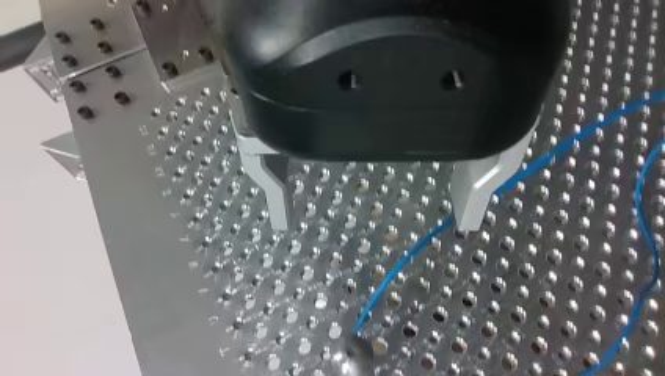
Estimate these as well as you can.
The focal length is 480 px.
Could you tell me how far apart the spot at pixel column 209, row 179 and the spot at pixel column 231, row 306 really are (millimetres)? Format: JSON
Answer:
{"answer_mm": 93}
Could you tell me how far apart the spot at pixel column 237, row 232 and the spot at pixel column 367, row 332 really are (millimetres)? Format: JSON
Answer:
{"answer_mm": 108}
Could you tell me how far apart the spot at pixel column 127, row 242 and the spot at pixel column 149, row 21 really are (millimetres)? Format: JSON
Answer:
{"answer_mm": 198}
I'd like the distance from the camera to the spot at pixel column 237, row 232. I need it in millimetres. Format: JSON
Answer:
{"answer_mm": 318}
Work out how far the spot at pixel column 127, row 242 is from the camera's viewpoint. I need it in millimetres. Format: JSON
Answer:
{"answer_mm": 318}
Which is the more distant of the spot at pixel column 149, row 21 and the spot at pixel column 209, row 179? Format: JSON
Answer:
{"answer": "spot at pixel column 149, row 21"}
Estimate depth: the spot at pixel column 231, row 306. I need it in millimetres. Format: JSON
Answer:
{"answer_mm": 293}
